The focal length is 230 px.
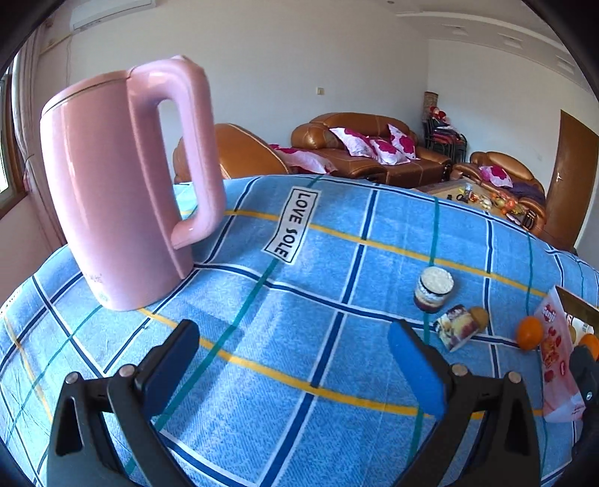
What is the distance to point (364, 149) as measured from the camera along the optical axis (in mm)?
1864

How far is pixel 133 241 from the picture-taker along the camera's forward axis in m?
0.163

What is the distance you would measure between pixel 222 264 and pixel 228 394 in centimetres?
13.6

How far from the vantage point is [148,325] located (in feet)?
0.554

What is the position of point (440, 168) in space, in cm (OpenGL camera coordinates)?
(190.1, 113.4, -235.7)

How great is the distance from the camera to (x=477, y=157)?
94.20 inches

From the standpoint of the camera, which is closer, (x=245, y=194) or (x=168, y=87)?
(x=168, y=87)

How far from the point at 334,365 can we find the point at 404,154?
2879mm

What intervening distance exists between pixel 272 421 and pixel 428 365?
0.323ft

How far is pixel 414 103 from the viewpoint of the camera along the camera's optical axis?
9.291 feet

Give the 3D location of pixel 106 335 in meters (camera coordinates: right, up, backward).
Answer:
(-0.180, -0.076, -0.157)

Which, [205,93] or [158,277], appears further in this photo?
[158,277]

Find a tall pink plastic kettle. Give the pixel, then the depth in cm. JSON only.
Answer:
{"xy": [112, 195], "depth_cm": 13.4}

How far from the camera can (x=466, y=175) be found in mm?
2297

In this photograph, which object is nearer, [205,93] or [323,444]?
[323,444]

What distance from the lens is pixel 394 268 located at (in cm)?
21.6

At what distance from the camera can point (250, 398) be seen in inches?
4.95

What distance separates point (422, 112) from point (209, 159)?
14.749 ft
